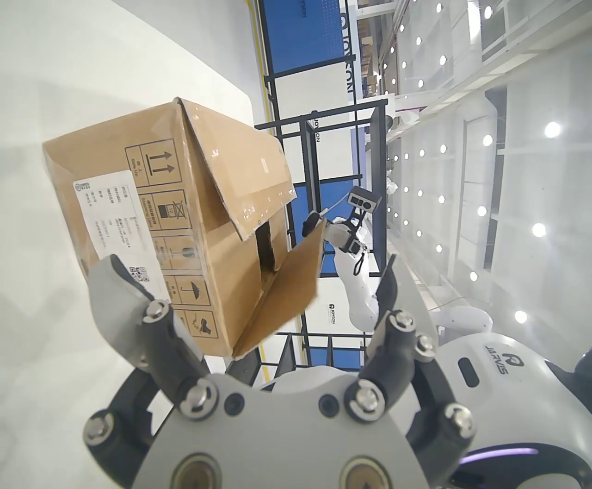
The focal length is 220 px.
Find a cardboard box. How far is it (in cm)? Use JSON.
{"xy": [179, 189], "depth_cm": 17.3}
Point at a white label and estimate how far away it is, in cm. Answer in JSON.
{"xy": [107, 199], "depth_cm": 18.9}
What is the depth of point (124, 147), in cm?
17.0
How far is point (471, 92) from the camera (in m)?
3.451
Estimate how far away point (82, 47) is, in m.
0.222
